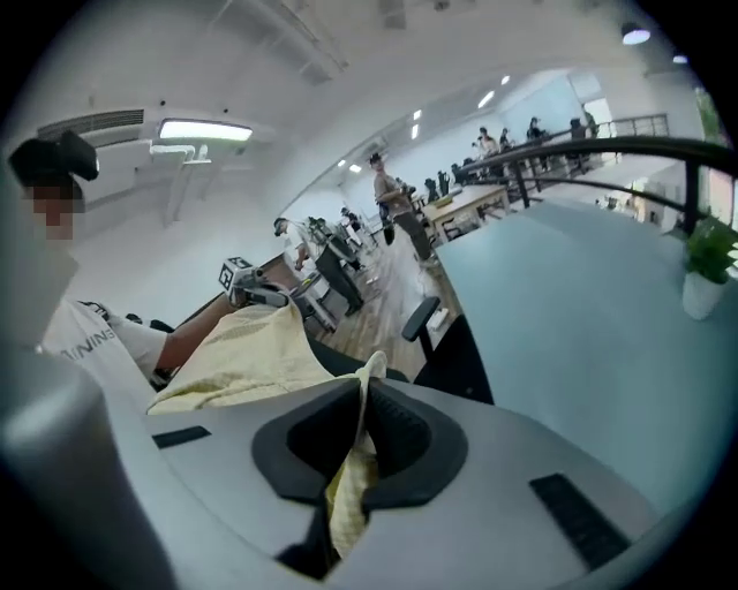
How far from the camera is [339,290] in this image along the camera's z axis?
8.164 ft

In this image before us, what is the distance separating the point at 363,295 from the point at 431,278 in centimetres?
117.6

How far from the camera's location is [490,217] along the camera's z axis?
83.91 inches

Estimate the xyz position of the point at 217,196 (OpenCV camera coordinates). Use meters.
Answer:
(-2.743, -1.755, 2.367)

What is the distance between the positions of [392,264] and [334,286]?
1.424 metres

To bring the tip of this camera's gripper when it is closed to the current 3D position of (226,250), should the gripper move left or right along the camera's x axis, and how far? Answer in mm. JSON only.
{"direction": "left", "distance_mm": 2304}

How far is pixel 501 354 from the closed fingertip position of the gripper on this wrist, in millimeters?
355

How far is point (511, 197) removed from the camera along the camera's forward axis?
86.53 inches

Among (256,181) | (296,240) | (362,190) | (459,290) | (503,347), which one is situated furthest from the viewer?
(362,190)

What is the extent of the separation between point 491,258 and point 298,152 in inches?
134.46

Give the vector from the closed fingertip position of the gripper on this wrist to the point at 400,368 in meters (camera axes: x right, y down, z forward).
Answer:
(0.295, 0.595, 1.283)

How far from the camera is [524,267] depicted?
43.4 cm

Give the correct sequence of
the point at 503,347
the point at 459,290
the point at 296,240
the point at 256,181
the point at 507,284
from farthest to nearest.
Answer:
the point at 256,181
the point at 296,240
the point at 459,290
the point at 507,284
the point at 503,347

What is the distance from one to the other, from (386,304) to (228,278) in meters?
2.059

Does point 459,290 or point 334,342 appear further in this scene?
point 334,342

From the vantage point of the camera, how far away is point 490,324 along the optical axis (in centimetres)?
37.2

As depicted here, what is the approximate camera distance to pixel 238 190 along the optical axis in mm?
2781

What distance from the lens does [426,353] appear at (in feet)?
2.511

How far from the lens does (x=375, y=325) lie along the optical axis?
2068 mm

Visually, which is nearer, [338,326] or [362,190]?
[338,326]

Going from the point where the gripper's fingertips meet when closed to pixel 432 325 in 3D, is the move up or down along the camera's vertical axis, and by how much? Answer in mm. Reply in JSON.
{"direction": "down", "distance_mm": 244}

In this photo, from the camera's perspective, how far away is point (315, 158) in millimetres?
2473

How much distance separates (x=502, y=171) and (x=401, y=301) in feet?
11.036

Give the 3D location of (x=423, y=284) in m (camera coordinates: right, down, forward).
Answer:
(0.742, -0.101, 2.198)

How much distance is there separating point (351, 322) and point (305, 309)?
66.5 centimetres

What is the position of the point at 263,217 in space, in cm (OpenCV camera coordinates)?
(-218.9, -158.6, 321.5)

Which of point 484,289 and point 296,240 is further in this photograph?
point 296,240
